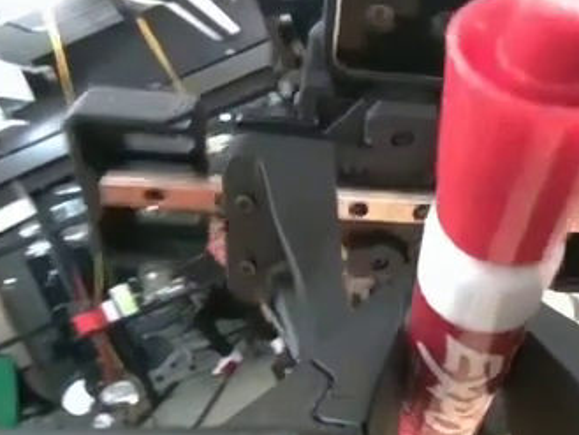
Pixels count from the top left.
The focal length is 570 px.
The distance separating the point at (x=382, y=328) and the red marker at (x=513, y=212) is roughly 1.3 inches.
The point at (x=498, y=122) sits 2.0 inches from the camera.
The red marker at (x=513, y=212) lies at roughly 2.3 inches from the camera.
The estimated distance from the point at (x=13, y=256) to the point at (x=161, y=409) is 68.9 inches.
From the viewpoint of this photo, the point at (x=382, y=328) is 3.3 inches away.
